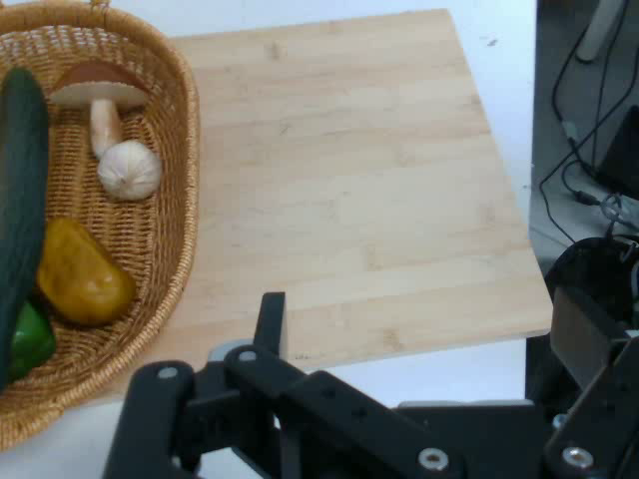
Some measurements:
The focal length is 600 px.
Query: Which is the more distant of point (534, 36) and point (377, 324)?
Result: point (534, 36)
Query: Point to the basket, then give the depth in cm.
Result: (184, 150), 50 centimeters
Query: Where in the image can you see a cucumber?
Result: (20, 190)
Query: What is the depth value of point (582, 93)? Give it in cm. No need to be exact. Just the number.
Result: 169
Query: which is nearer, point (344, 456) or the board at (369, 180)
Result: point (344, 456)
